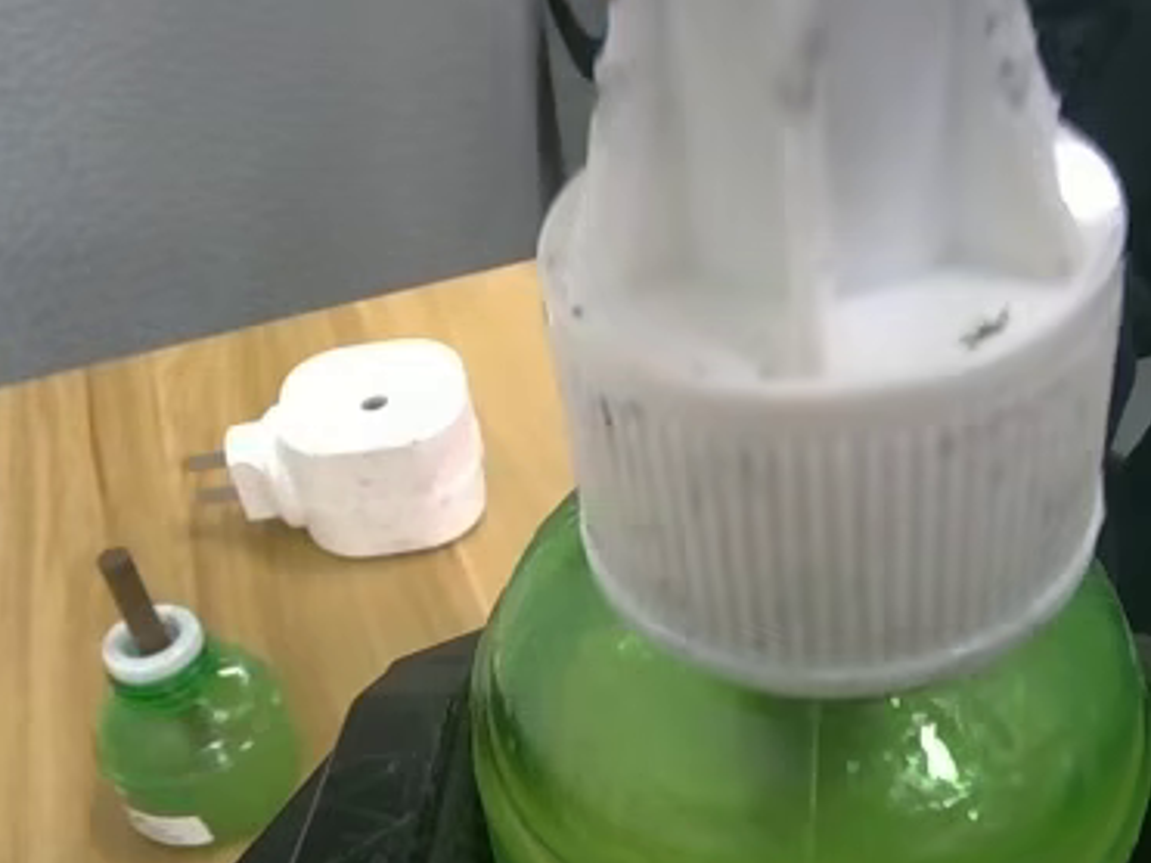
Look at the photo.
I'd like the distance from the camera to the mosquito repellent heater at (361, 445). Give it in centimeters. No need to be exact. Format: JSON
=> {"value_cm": 35}
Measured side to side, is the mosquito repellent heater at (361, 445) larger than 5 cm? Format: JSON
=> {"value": true}
